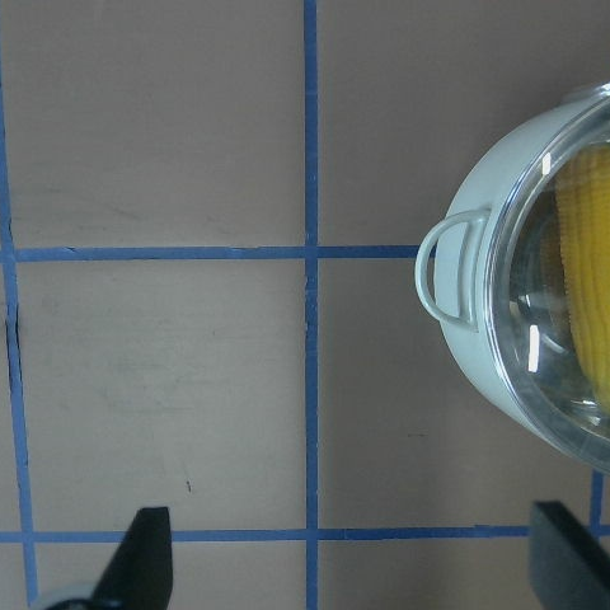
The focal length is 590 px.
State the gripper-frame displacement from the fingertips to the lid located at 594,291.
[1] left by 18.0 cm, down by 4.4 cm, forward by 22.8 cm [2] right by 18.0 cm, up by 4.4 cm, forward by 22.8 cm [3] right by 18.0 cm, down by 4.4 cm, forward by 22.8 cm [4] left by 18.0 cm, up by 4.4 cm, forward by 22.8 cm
[2]
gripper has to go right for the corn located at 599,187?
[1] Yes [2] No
[1]
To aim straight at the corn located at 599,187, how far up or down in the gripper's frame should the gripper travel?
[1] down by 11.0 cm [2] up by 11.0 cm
[2]
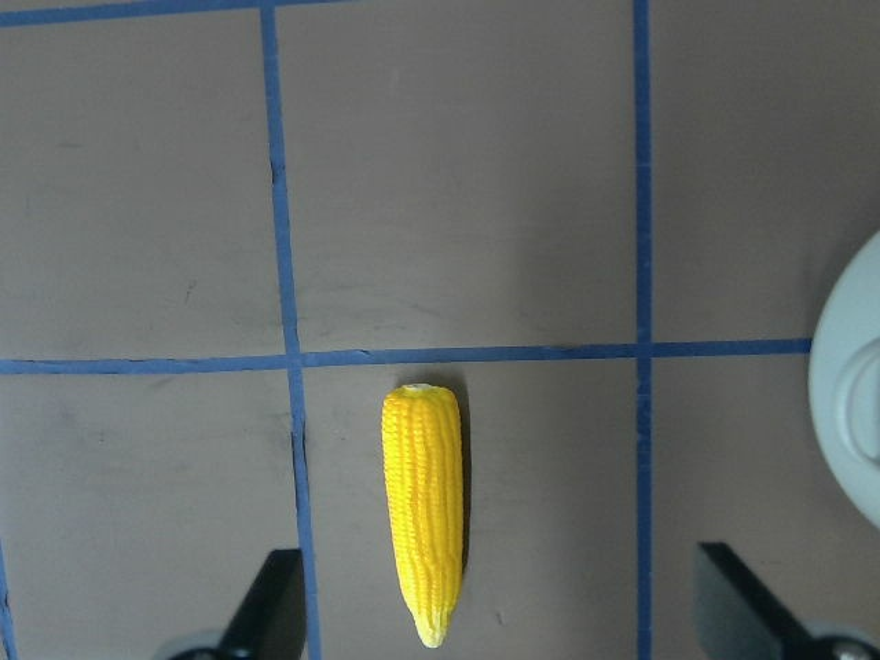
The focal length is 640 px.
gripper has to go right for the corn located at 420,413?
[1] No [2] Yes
[1]
